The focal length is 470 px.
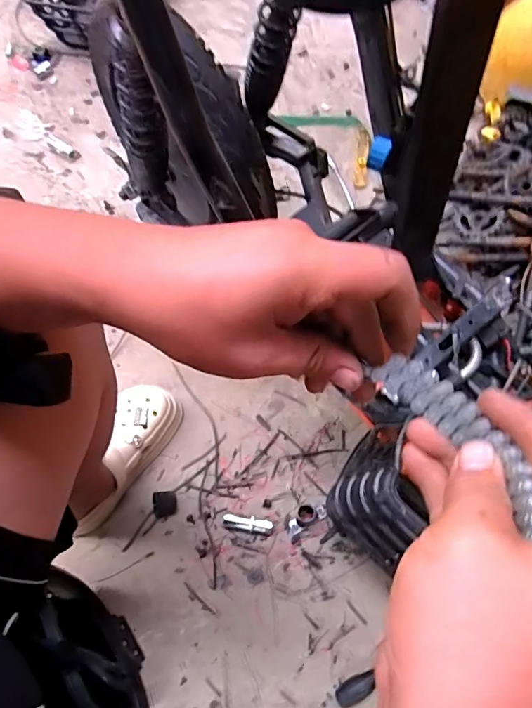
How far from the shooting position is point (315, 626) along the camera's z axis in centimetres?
67.4

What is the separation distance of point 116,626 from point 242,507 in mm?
266

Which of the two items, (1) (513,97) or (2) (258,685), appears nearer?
(2) (258,685)

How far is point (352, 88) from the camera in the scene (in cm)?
121.7

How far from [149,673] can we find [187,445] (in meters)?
0.369

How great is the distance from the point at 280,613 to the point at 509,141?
1.019m

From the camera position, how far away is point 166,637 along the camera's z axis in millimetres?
675

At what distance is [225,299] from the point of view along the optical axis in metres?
0.206

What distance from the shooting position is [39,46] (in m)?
1.319

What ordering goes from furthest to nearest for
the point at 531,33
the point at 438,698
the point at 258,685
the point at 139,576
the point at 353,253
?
1. the point at 531,33
2. the point at 139,576
3. the point at 258,685
4. the point at 353,253
5. the point at 438,698

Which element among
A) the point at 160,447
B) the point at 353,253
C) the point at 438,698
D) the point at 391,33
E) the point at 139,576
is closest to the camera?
the point at 438,698

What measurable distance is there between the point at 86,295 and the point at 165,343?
4.2 centimetres

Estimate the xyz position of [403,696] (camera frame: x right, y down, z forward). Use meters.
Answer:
(0.047, 0.117, 0.146)

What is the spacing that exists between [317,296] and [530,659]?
0.496 feet

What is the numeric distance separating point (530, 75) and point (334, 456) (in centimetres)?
94.0

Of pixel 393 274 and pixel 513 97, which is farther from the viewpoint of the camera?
pixel 513 97

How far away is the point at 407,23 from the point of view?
51.4cm

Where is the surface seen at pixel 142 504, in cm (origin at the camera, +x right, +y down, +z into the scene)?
(-21.2, 25.9, 77.2)

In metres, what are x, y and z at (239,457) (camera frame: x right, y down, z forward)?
(-0.046, 0.183, 0.797)

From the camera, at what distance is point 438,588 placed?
150 mm

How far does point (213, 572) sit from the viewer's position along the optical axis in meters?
0.716

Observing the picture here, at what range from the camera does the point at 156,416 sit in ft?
2.575

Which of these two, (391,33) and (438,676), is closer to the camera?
(438,676)
